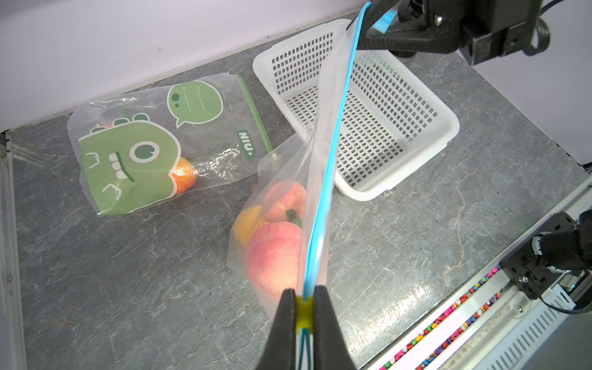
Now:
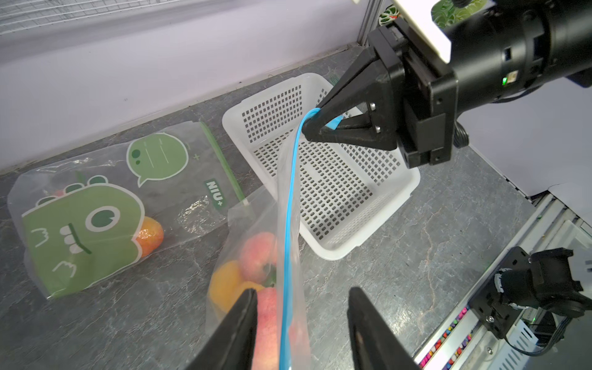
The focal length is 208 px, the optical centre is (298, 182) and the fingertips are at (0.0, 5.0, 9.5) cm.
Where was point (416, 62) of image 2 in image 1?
out of view
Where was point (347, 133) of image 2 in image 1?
[399, 35]
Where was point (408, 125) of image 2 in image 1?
[478, 7]
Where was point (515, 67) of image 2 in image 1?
out of view
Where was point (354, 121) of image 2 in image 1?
[407, 25]
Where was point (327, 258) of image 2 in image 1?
[357, 198]
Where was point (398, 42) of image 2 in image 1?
out of view
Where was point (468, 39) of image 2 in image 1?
out of view
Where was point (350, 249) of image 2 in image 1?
[380, 191]
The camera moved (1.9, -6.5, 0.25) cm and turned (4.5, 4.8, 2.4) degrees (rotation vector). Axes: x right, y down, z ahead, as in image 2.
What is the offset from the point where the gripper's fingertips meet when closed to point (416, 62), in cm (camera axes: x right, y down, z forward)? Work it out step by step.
Match in image 1: out of view, so can't triangulate
Depth by eye ≈ 12.7 cm
Right of the camera ≈ 7.2 cm
Down from the camera ≈ -6.9 cm
From the fingertips = (right, down, depth) − fingertips = (7.2, -6.9, 12.7) − (0.0, 5.0, 9.5) = (7.2, -11.9, 3.2) cm
Is that point where the fingertips would close? no
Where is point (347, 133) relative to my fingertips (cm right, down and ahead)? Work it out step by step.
Match in image 1: (399, 35)
Lens distortion: small
Without the rotation = (399, 35) rotated by (-4.5, -4.8, -2.4) degrees = (369, 59)
Disparity in y = 59 − 133 = -74 px
Pixels from centre = 59 − 182 = -123 px
Depth = (focal length × move down − pixels from centre × move ahead) ÷ disparity = (208 × (-6.5) − (-123) × 0.25) ÷ (-74) = (-1352 − (-30.75)) ÷ (-74) = -1321.25 ÷ (-74) = 17.9 cm
Right of the camera ≈ 4.2 cm
Down from the camera ≈ -4.0 cm
From the fingertips = (right, down, depth) − fingertips = (4.2, -4.0, 17.9) − (0.0, 5.0, 9.5) = (4.2, -9.0, 8.4) cm
Is that point where the fingertips would close? no
